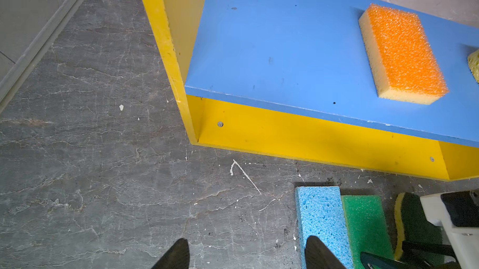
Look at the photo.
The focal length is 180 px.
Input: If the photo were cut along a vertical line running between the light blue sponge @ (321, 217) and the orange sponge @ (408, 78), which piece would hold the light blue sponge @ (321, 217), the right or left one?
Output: left
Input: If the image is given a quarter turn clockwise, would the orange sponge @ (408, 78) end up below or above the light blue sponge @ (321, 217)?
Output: below
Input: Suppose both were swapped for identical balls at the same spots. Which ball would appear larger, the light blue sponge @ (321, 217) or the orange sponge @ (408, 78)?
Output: the orange sponge
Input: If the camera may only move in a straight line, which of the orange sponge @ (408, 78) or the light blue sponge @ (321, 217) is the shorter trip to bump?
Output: the orange sponge
